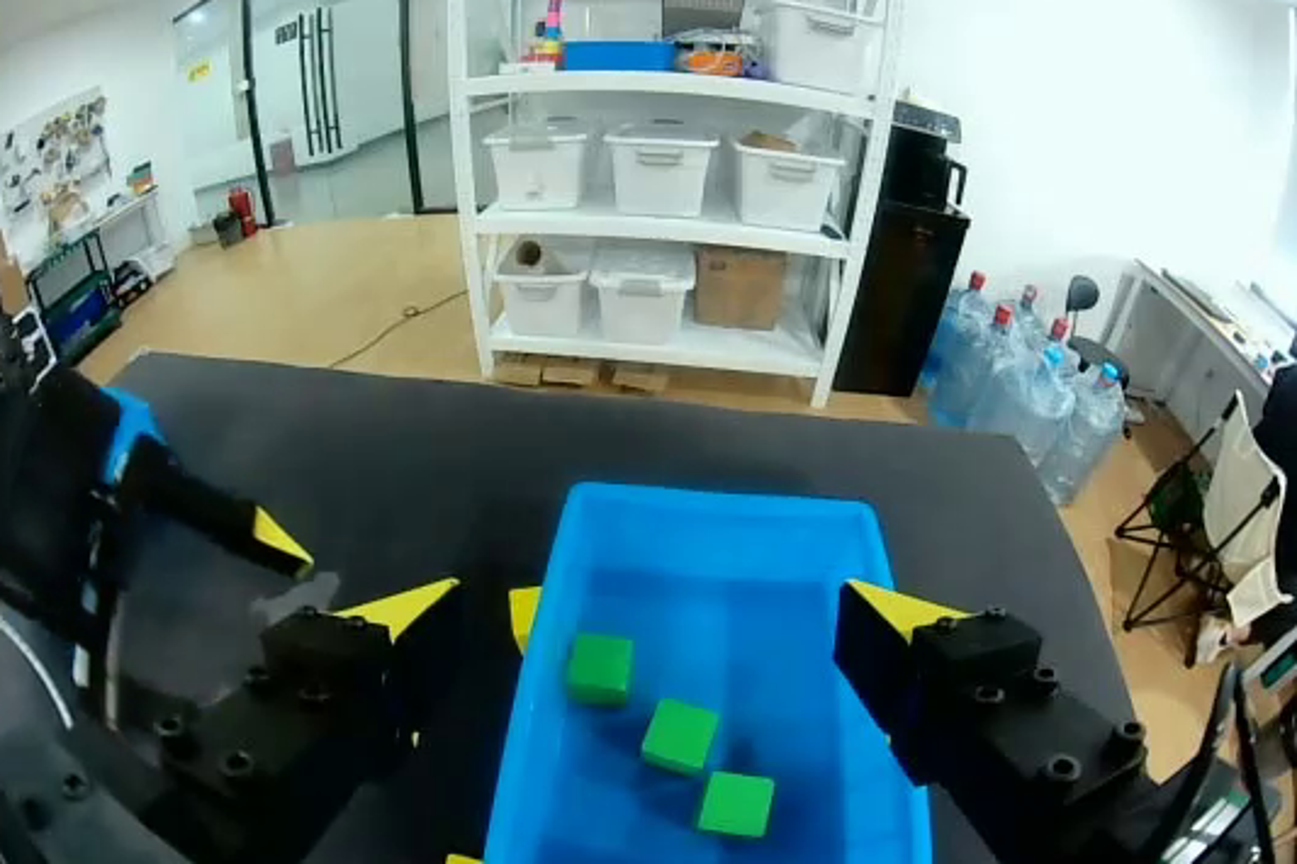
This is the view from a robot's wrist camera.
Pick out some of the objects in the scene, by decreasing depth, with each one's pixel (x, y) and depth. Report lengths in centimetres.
1. white metal shelf: [792, 349]; 165.1 cm
2. large water bottle: [964, 317]; 147.9 cm
3. white storage bin: [541, 283]; 147.2 cm
4. white storage bin: [641, 288]; 146.6 cm
5. white metal shelf: [594, 217]; 133.2 cm
6. white storage bin: [536, 166]; 129.5 cm
7. white storage bin: [772, 186]; 126.0 cm
8. white storage bin: [660, 166]; 124.2 cm
9. large water bottle: [1096, 422]; 110.6 cm
10. white metal shelf: [558, 81]; 110.0 cm
11. blue plastic bin: [577, 54]; 109.0 cm
12. white storage bin: [831, 49]; 100.1 cm
13. green cube: [599, 670]; 22.7 cm
14. green cube: [680, 736]; 20.2 cm
15. green cube: [733, 804]; 17.5 cm

